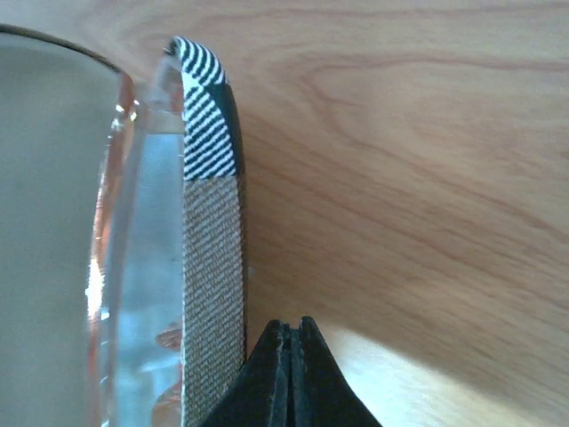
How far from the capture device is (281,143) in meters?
0.10

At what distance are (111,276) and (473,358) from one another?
11.9 centimetres

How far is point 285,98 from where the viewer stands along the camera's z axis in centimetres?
10.3

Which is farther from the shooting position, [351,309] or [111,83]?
[111,83]

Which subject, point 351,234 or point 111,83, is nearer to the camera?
point 351,234

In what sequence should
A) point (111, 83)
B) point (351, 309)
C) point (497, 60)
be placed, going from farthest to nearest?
point (111, 83)
point (351, 309)
point (497, 60)

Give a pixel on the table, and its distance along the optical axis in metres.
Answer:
(427, 178), 0.089 metres

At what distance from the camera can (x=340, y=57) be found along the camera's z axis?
95 mm

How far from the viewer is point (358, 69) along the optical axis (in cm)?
9.3

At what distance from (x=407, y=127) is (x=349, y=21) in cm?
3.3

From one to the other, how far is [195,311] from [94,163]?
0.259 feet

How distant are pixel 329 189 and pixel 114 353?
0.323 ft

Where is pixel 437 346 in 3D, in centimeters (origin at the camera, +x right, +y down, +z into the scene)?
(4.1, 3.6, 9.2)

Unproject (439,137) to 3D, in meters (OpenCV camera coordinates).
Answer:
(0.039, -0.019, 0.086)

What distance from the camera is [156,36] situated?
12.0cm

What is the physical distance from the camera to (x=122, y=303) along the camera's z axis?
0.13 meters

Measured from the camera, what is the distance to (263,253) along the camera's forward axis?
0.11 metres

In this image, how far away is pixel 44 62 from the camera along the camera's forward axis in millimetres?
135
